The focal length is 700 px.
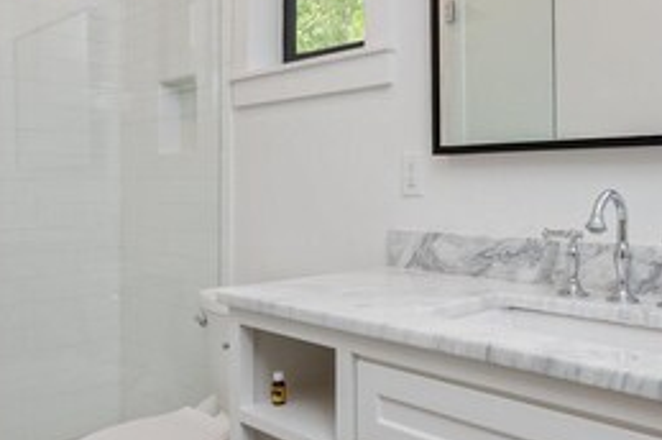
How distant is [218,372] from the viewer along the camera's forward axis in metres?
2.25

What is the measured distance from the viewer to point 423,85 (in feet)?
5.99

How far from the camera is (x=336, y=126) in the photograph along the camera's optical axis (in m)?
2.08

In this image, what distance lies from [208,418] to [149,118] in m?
1.06

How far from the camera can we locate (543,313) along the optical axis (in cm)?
141

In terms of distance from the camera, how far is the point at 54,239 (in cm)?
236

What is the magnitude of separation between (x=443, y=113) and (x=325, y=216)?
546 millimetres

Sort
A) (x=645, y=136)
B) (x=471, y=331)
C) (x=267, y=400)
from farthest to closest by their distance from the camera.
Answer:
(x=267, y=400), (x=645, y=136), (x=471, y=331)

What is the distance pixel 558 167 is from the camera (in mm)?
1538

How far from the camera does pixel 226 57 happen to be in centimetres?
252

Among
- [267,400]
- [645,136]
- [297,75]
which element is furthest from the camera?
[297,75]

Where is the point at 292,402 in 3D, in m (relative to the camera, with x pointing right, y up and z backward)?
(-0.08, -0.40, -1.62)

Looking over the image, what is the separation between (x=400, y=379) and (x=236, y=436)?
1.86 ft

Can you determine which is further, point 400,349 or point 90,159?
point 90,159

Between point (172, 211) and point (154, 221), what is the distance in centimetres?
7

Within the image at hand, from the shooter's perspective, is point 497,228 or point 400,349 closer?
point 400,349

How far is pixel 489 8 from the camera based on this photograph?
164cm

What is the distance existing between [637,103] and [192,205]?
1.61 m

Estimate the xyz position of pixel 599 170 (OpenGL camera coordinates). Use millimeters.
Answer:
(578, 109, -1462)

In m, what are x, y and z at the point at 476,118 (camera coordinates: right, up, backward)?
(0.36, 0.25, -1.68)

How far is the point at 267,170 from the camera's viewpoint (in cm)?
235

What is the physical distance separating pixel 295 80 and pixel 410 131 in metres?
0.51
